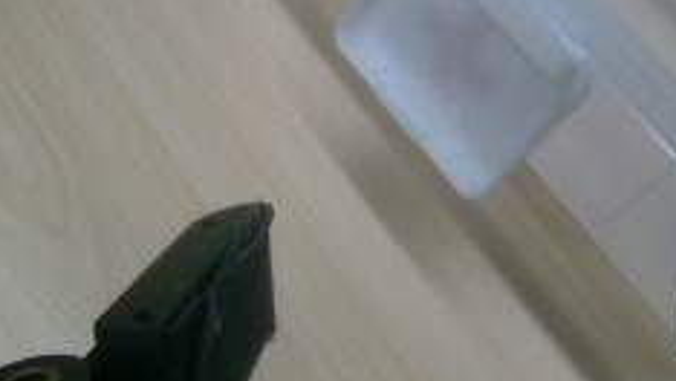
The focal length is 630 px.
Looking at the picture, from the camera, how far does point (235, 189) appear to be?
0.772 feet

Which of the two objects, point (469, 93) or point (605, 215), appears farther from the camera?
point (605, 215)

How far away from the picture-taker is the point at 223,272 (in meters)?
0.082

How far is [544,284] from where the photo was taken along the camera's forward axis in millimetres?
214

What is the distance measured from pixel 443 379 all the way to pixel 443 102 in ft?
0.312

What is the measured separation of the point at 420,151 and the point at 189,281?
16.3cm

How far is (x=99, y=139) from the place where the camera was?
0.809ft

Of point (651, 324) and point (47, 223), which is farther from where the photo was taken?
point (47, 223)

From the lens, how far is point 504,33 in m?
0.150

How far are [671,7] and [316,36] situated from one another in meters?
0.143

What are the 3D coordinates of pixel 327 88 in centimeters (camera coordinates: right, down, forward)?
(-0.3, -3.9, 24.3)

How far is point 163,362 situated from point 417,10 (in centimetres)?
13.0

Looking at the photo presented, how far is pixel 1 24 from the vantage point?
26.5cm

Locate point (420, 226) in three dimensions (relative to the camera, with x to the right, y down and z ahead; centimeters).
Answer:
(3.0, 1.3, 22.4)

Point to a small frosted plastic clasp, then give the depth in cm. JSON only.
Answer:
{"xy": [463, 93], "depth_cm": 17.0}

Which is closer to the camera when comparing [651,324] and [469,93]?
[469,93]

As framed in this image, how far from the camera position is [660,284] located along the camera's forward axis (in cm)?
20.9

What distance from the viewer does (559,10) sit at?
0.440 ft
